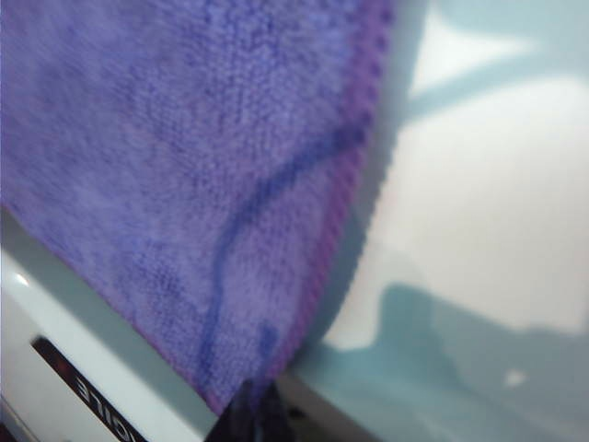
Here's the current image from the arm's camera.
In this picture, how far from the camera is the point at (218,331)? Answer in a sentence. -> Seen from the camera, the point at (218,331) lies at a depth of 123 millimetres.
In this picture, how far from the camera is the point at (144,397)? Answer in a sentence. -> Seen from the camera, the point at (144,397) lies at a depth of 199 millimetres.
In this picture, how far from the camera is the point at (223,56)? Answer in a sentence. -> Seen from the camera, the point at (223,56) lies at a depth of 91 millimetres.
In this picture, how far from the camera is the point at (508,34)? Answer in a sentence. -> Seen from the camera, the point at (508,34) lies at a depth of 59 millimetres.
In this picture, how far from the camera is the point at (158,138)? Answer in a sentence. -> Seen from the camera, the point at (158,138) lies at a depth of 114 millimetres.
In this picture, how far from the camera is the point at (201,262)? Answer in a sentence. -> Seen from the camera, the point at (201,262) lies at a depth of 121 millimetres.
